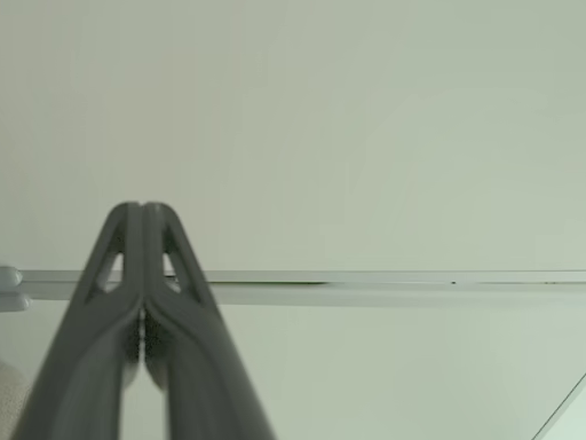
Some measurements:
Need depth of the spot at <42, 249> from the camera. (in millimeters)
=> Maybe 827 mm.
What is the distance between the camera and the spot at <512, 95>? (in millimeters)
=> 786 mm.
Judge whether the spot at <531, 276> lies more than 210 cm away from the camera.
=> No.
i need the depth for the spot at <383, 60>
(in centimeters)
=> Looks like 72.4 cm.
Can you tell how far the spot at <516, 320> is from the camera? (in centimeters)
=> 107.0 cm.
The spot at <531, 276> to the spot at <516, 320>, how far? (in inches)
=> 3.7 in
